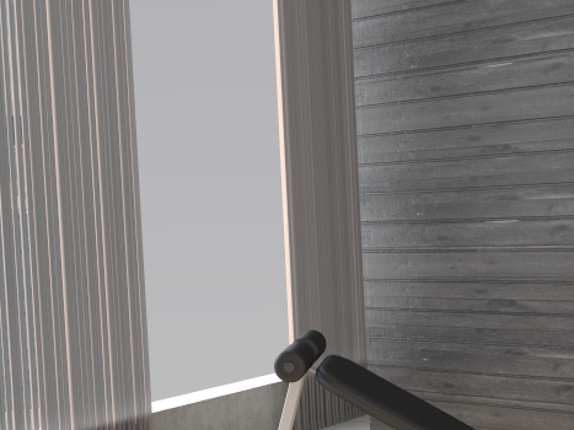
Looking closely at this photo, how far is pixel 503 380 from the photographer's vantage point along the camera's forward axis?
4.38 metres

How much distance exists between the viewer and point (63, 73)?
4142 millimetres

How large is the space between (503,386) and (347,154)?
1.61m

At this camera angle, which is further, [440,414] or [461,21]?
[461,21]

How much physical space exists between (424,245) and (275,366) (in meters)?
1.96

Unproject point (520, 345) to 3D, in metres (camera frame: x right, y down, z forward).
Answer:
(0.93, 0.52, 4.34)

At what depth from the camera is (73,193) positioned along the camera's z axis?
13.7 feet

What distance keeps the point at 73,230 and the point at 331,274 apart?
1.59m

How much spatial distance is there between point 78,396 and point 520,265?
5.93 ft

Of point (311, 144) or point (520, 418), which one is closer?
point (520, 418)

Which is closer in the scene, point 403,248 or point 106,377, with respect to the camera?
point 106,377

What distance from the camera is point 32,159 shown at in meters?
4.05

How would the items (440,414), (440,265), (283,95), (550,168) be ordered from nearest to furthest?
(440,414) < (550,168) < (440,265) < (283,95)

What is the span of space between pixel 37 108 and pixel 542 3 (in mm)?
1955

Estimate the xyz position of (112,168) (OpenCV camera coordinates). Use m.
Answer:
(-0.69, -0.18, 4.34)

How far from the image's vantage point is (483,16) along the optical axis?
4.38 meters

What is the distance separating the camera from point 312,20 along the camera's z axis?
5349 mm

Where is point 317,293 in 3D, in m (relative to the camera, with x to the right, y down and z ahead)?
(0.15, 0.38, 5.29)

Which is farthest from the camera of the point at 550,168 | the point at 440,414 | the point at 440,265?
the point at 440,265

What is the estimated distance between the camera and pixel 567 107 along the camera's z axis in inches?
164

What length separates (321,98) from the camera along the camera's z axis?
5365mm

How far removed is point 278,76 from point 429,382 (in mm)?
1607

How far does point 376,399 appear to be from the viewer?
2782 millimetres
